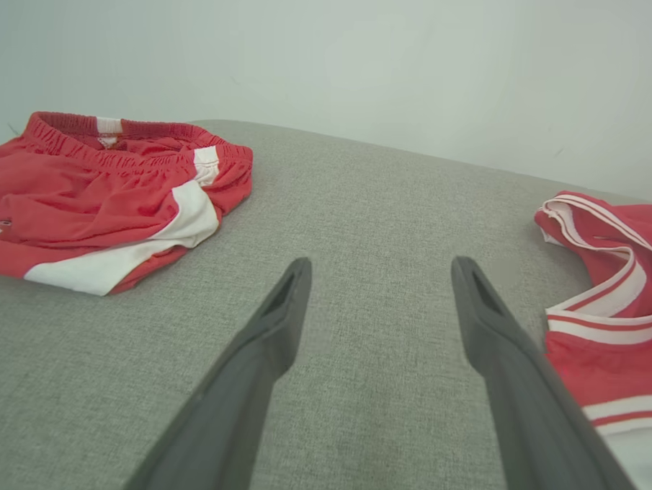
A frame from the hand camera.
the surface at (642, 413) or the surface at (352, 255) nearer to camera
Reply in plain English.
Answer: The surface at (642, 413) is closer.
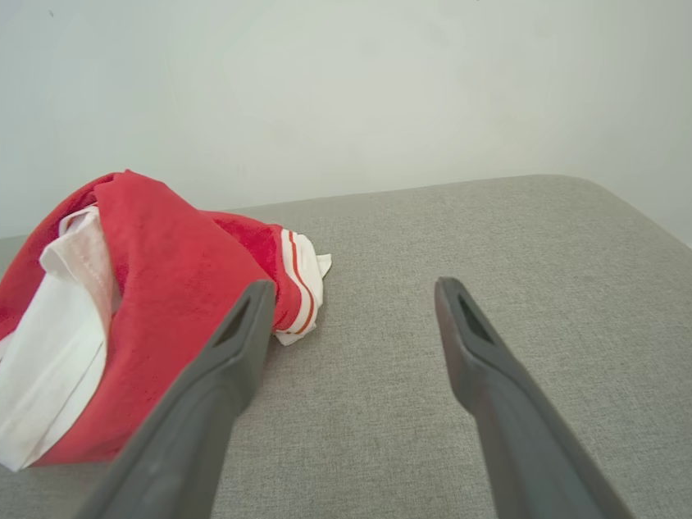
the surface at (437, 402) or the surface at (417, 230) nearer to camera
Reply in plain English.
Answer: The surface at (437, 402) is closer.
